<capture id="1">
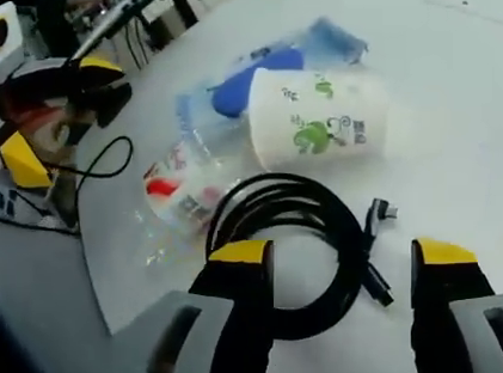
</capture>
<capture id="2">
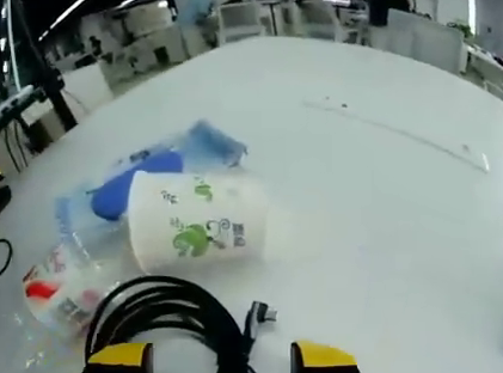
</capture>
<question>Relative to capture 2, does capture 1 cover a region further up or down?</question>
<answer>down</answer>
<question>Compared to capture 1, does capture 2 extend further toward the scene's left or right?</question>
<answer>right</answer>
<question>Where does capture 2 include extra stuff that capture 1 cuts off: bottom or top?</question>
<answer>top</answer>
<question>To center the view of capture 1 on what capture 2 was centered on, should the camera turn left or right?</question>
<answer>right</answer>
